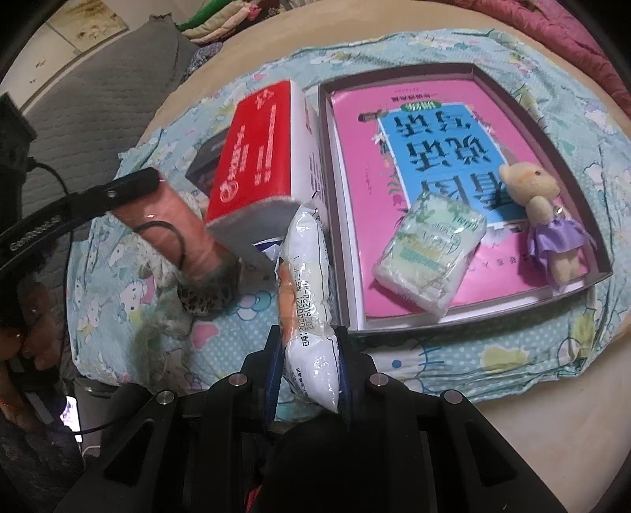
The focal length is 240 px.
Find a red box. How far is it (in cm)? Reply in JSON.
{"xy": [256, 158], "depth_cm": 15.5}
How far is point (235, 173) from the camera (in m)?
0.16
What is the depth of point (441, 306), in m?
0.13
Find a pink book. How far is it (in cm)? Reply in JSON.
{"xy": [394, 158], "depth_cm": 20.3}
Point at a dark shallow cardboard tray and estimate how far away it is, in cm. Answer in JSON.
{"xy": [398, 71], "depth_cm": 22.2}
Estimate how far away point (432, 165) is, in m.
0.19
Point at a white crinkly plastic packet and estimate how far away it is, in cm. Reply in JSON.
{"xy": [311, 315], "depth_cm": 10.1}
